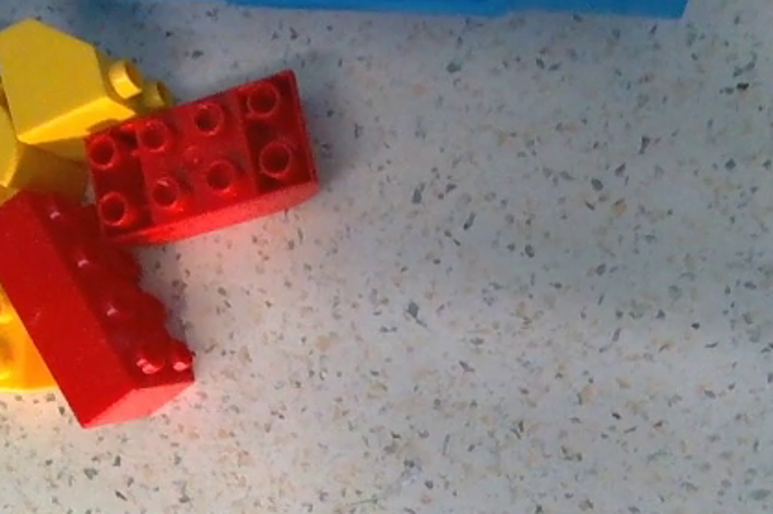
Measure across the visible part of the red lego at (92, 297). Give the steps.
Real size ≈ 3.4 cm
Opposite edges: (31, 336), (138, 270)
Apparent size = √((138 − 31)² + (336 − 270)²) = 126 px
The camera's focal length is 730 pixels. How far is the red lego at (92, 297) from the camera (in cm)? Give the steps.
Depth = focal length × real size / apparent size = 730 × 3.4 / 126 = 19.7 cm
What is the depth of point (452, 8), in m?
0.175
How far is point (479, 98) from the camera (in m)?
0.198
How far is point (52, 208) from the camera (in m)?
0.193
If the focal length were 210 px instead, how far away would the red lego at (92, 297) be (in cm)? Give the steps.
Depth = focal length × real size / apparent size = 210 × 3.4 / 126 = 5.7 cm
